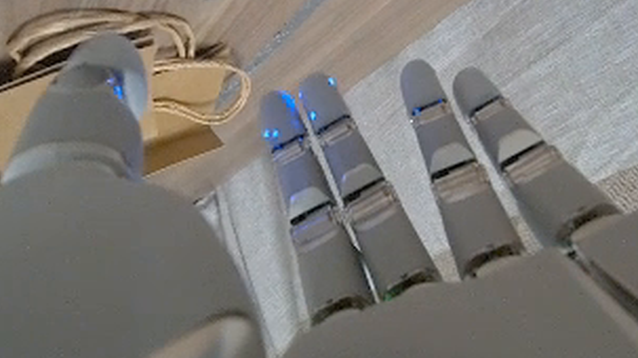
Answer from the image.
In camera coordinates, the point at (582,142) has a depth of 0.467 metres.
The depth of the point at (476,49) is 0.523 metres.
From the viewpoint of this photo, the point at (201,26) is 0.286 metres away.
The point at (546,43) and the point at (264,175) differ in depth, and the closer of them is the point at (546,43).
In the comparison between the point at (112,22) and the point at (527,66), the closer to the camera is the point at (112,22).
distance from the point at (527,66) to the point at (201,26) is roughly 0.360 metres
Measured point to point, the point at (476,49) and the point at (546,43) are 0.078 metres apart.
